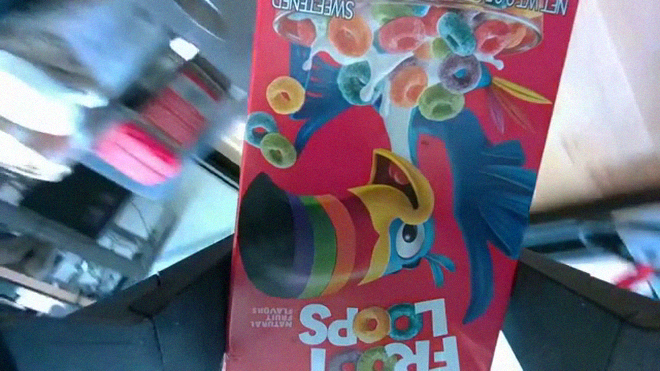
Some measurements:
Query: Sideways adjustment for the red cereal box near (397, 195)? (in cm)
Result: right by 0.5 cm
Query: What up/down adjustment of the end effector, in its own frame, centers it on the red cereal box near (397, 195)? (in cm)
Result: up by 2.7 cm
